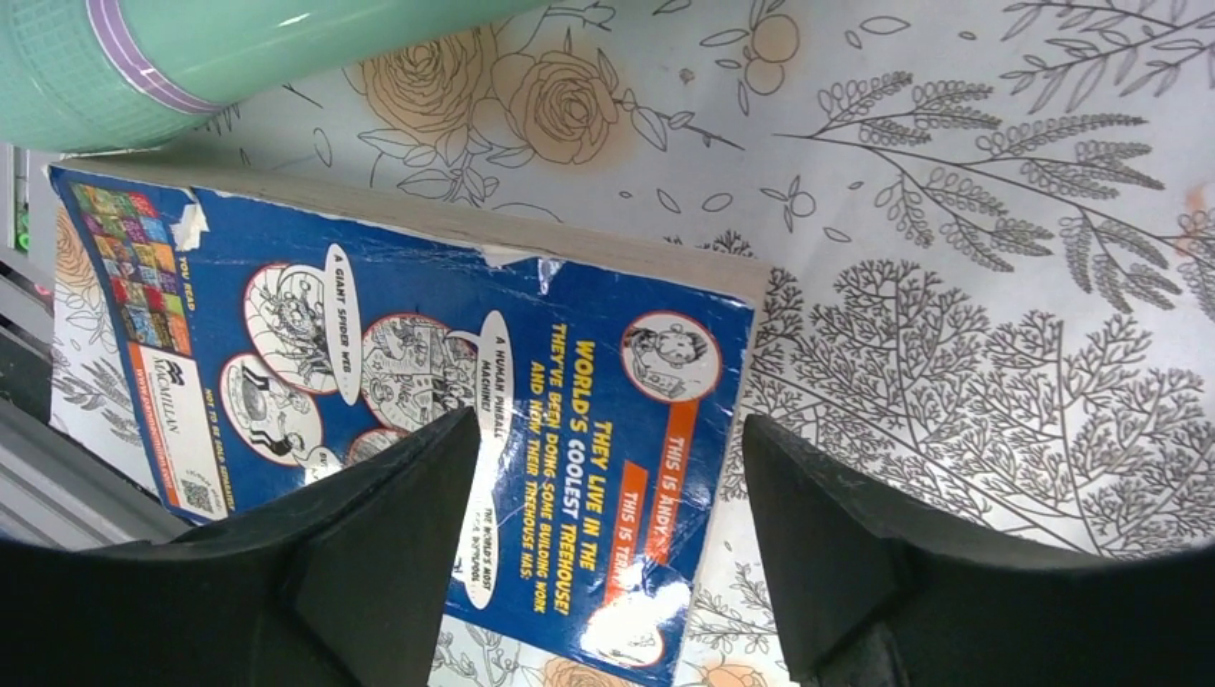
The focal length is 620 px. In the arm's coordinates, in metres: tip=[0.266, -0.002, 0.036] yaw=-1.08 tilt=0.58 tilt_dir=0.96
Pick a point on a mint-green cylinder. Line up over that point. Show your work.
Mint-green cylinder: at (123, 70)
Going straight down, the gripper lands at: (604, 422)
Gap right in the image ≈ -0.114 m
Gap up in the image ≈ 0.080 m
Image right, in the arm's axes = (cos(yaw), sin(yaw)) = (cos(-1.08), sin(-1.08)) = (0.471, -0.882)
Image up, in the arm's axes = (-sin(yaw), cos(yaw)) = (0.882, 0.471)
Move = gap right · image right + gap up · image up = -0.114 · (0.471, -0.882) + 0.080 · (0.882, 0.471) = (0.017, 0.138) m
Target = tip + move = (0.266, -0.002) + (0.017, 0.138) = (0.283, 0.136) m
Length of the move = √(0.017² + 0.138²) = 0.139 m
Lined up before moving (within 0.02 m)? 0.139 ≥ 0.02, so no
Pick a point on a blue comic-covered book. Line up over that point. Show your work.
Blue comic-covered book: at (318, 328)
Going straight down, the gripper lands at: (604, 422)
Gap right in the image ≈ -0.083 m
Gap up in the image ≈ 0.015 m
Image right, in the arm's axes = (cos(yaw), sin(yaw)) = (cos(-1.08), sin(-1.08)) = (0.471, -0.882)
Image up, in the arm's axes = (-sin(yaw), cos(yaw)) = (0.882, 0.471)
Move = gap right · image right + gap up · image up = -0.083 · (0.471, -0.882) + 0.015 · (0.882, 0.471) = (-0.026, 0.080) m
Target = tip + move = (0.266, -0.002) + (-0.026, 0.080) = (0.240, 0.078) m
Length of the move = √((-0.026)² + 0.080²) = 0.084 m
Lined up before moving (within 0.02 m)? 0.084 ≥ 0.02, so no
